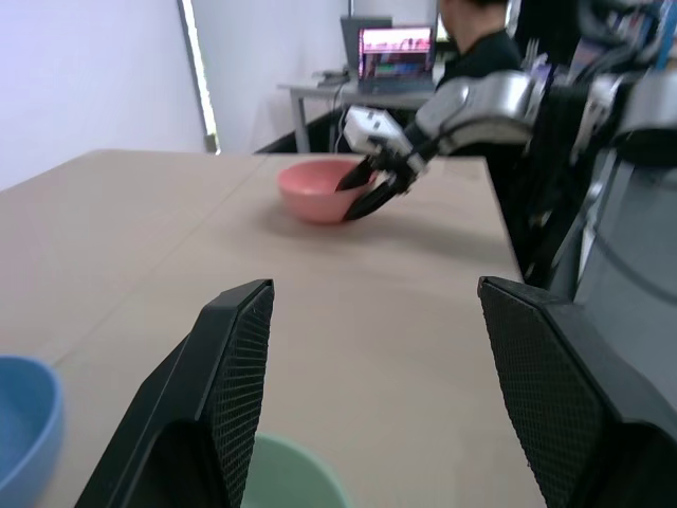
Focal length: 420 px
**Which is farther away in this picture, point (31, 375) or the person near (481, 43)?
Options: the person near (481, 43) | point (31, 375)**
the person near (481, 43)

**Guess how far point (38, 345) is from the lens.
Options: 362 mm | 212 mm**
362 mm

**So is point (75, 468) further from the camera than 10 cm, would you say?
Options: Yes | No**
Yes

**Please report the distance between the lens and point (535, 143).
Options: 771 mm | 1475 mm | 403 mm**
403 mm

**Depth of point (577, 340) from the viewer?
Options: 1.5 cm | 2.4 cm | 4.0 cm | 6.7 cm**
6.7 cm

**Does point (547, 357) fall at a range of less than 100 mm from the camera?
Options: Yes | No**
Yes

